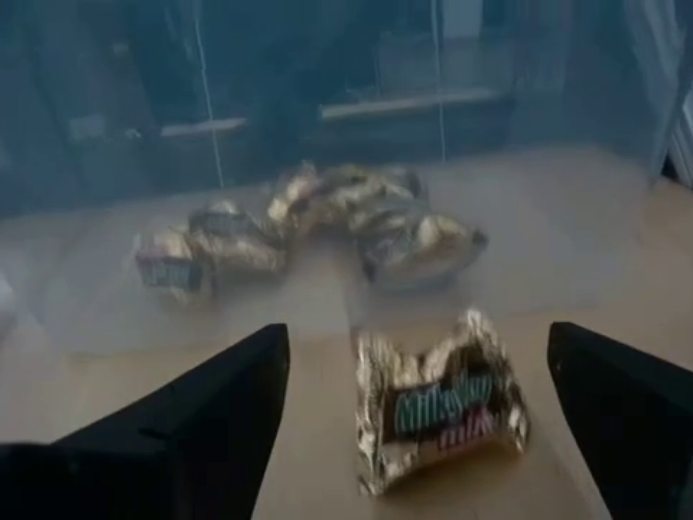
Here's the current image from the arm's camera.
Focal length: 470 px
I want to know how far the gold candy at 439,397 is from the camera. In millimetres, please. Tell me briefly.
About 111 mm.
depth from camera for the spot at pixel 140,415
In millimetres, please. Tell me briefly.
About 67 mm from the camera.
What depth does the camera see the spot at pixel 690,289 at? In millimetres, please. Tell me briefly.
Maybe 168 mm.
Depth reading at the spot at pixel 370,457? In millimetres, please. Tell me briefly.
Estimated at 114 mm.
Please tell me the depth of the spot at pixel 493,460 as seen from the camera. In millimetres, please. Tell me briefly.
Roughly 118 mm from the viewpoint.
